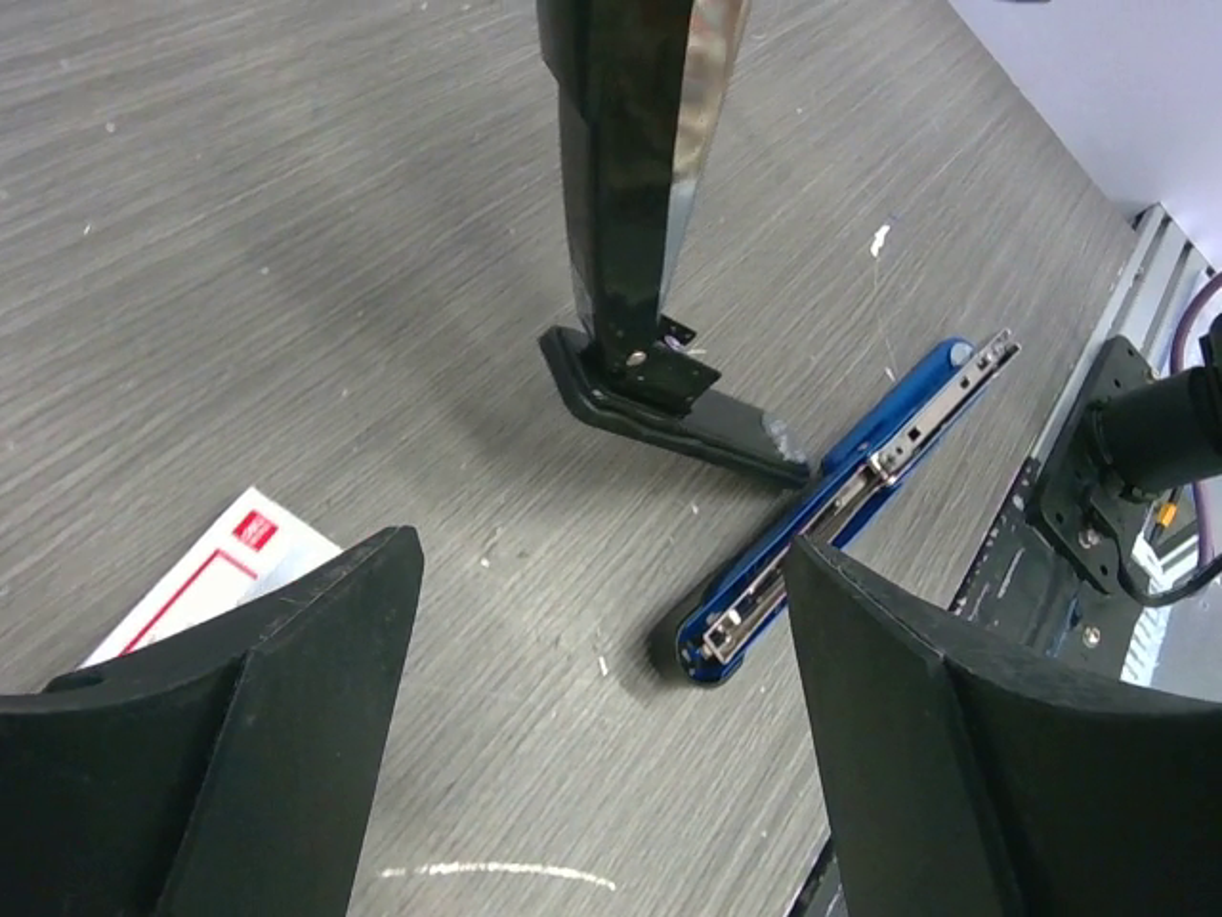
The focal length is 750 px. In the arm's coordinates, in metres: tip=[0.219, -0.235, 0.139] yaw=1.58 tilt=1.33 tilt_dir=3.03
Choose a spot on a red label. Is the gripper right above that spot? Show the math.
Red label: at (256, 530)
Going straight down, the gripper lands at: (447, 648)
Offset right in the picture ≈ -0.065 m
Offset up in the picture ≈ 0.028 m
Picture right, in the arm's axes = (cos(yaw), sin(yaw)) = (cos(1.58), sin(1.58)) = (-0.009, 1.000)
Picture up, in the arm's axes = (-sin(yaw), cos(yaw)) = (-1.000, -0.009)
Move = offset right × picture right + offset up × picture up = -0.065 × (-0.009, 1.000) + 0.028 × (-1.000, -0.009) = (-0.027, -0.065) m
Target = tip + move = (0.219, -0.235) + (-0.027, -0.065) = (0.192, -0.300) m
Length of the move = √((-0.027)² + (-0.065)²) = 0.070 m
Lined up (within 0.02 m)? 0.070 ≥ 0.02, so no
